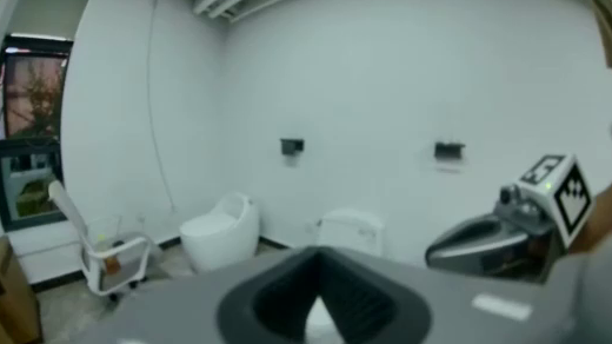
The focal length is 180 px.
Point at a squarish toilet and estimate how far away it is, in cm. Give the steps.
Location: (350, 229)
Opposite edges: (318, 224), (383, 235)
Apparent size = √((383 - 318)² + (235 - 224)²) = 66 px
Real size ≈ 38.5 cm
Distance from the camera = focal length × real size / apparent size = 180 × 38.5 / 66 = 105.0 cm
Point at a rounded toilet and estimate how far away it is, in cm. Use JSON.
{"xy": [221, 233], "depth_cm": 113.1}
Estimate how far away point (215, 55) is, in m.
1.716
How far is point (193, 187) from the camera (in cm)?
165.6
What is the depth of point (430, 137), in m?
1.016
